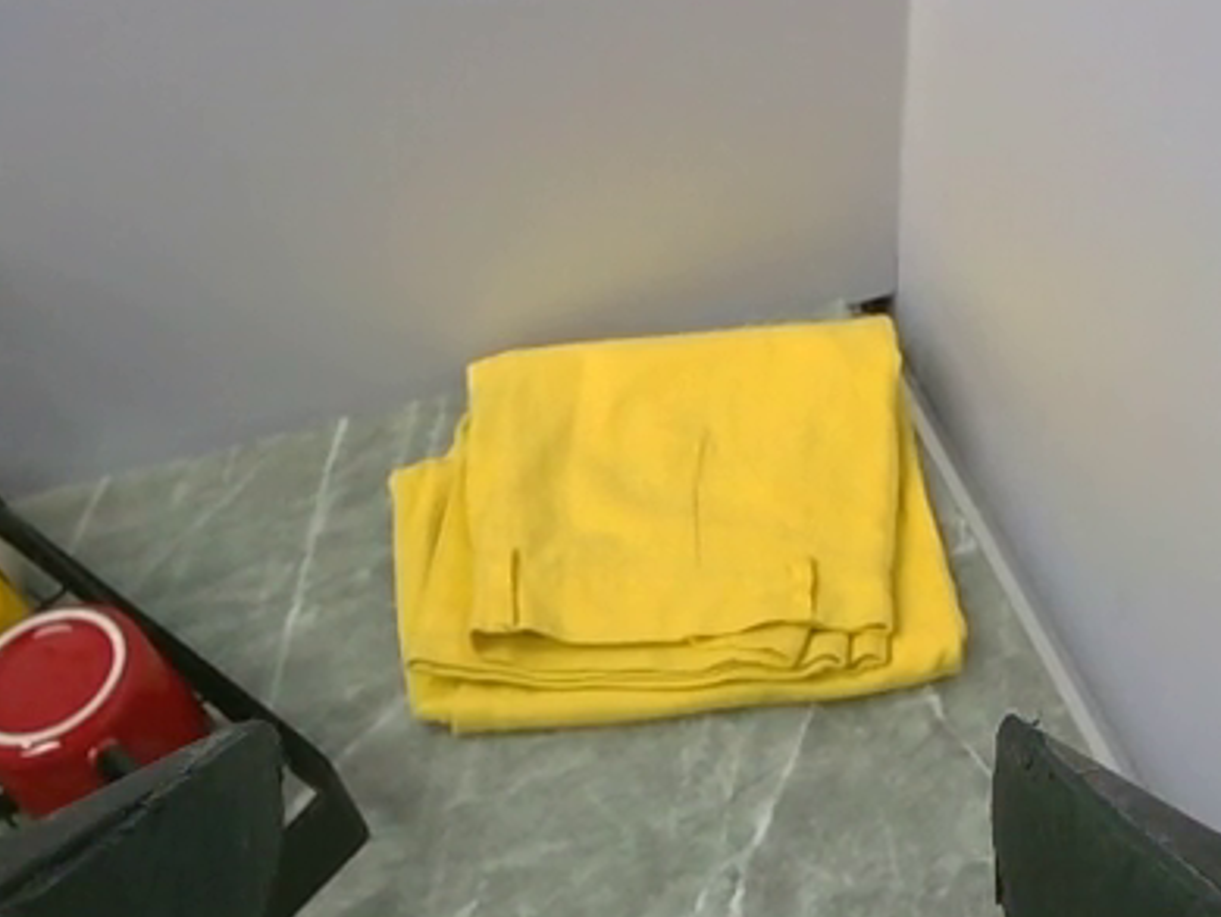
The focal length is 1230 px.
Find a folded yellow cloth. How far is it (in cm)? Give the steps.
Position in the image: (668, 517)
Opposite edges: (392, 553), (928, 500)
Apparent size = √((928 - 392)² + (553 - 500)²) = 539 px
True size ≈ 28.8 cm
Depth = focal length × true size / apparent size = 1230 × 28.8 / 539 = 65.7 cm
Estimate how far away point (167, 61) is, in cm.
58.8
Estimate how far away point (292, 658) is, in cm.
65.2
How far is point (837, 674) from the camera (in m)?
0.591
